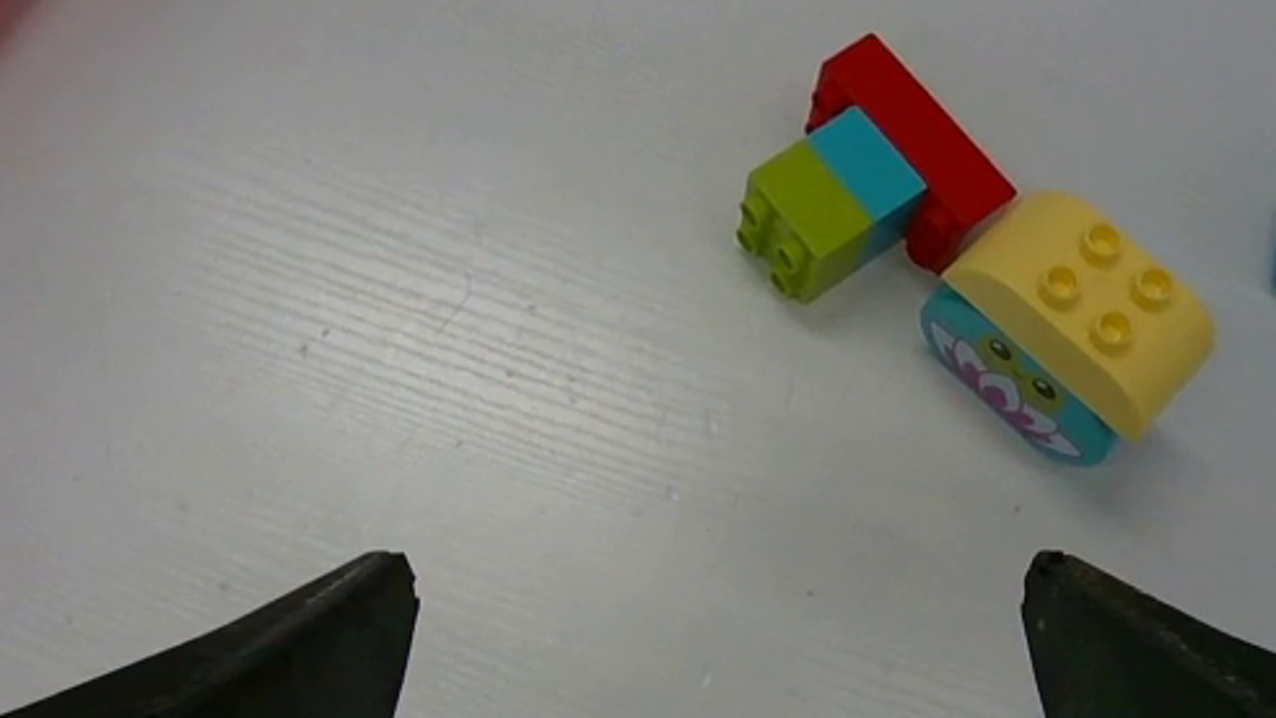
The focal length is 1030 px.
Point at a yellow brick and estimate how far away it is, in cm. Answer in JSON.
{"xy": [1111, 322], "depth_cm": 23.7}
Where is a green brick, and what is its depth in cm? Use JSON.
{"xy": [805, 224], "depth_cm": 26.9}
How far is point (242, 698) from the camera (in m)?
0.10
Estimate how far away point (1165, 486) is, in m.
0.29
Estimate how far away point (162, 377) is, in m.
0.28
